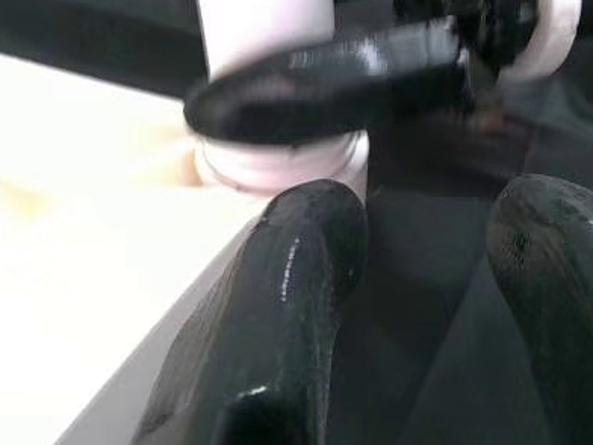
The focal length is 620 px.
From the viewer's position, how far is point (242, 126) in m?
0.150

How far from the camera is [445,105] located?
157 mm

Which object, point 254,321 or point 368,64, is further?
point 368,64

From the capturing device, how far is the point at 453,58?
0.149 metres

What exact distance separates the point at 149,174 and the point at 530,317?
5.11 inches

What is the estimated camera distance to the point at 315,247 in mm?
77

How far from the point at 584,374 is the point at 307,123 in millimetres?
98

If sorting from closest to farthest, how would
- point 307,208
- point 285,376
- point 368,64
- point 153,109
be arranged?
point 285,376
point 307,208
point 368,64
point 153,109

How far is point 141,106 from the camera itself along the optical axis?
0.669ft

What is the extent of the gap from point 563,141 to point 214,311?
213 mm

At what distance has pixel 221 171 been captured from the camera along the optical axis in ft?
0.569

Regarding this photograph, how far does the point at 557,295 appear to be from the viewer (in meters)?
0.070

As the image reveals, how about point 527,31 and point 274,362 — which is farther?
point 527,31

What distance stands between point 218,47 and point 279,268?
0.331 feet

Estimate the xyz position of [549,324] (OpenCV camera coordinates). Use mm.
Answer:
(31, 13, 73)

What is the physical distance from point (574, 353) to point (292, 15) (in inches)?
4.33

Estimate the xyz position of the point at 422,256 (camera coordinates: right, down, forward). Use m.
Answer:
(0.041, 0.011, 0.196)

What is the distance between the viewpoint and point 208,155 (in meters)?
0.175

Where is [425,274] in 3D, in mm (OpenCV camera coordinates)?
(41, 16, 191)

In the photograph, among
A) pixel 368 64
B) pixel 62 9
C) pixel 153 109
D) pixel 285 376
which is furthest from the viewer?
pixel 62 9

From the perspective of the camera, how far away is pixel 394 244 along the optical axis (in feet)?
0.658

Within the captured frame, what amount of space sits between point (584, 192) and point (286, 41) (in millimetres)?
95

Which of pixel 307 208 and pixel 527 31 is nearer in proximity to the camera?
pixel 307 208
